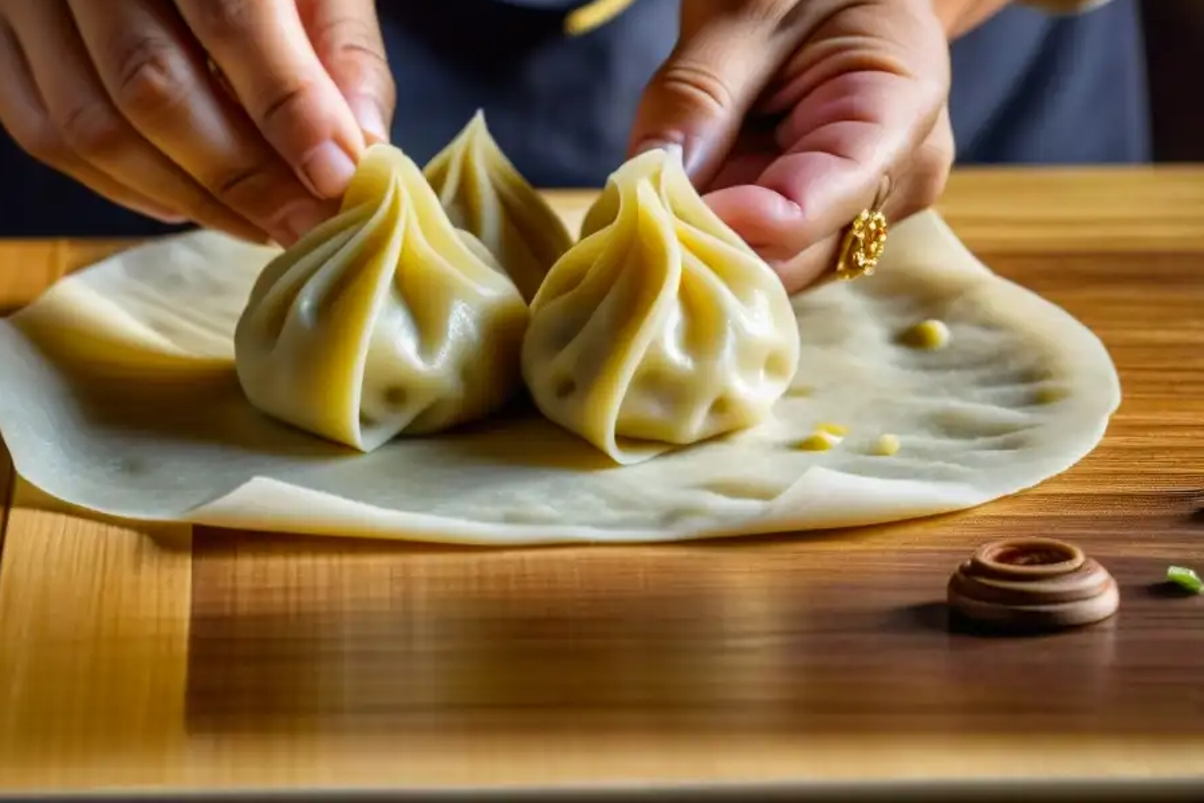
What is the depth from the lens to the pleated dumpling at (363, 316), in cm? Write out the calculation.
Edge pixels: (434, 191), (249, 403)
Real size across the view ≈ 4.7 cm
Apparent size = √((434 − 249)² + (403 − 191)²) = 281 px
Focal length ≈ 2790 px
Depth = focal length × real size / apparent size = 2790 × 4.7 / 281 = 46.7 cm
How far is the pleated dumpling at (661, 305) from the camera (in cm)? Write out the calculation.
Edge pixels: (588, 210), (763, 420)
Real size across the view ≈ 4.6 cm
Apparent size = √((763 − 588)² + (420 − 210)²) = 273 px
Depth = focal length × real size / apparent size = 2790 × 4.6 / 273 = 47.0 cm
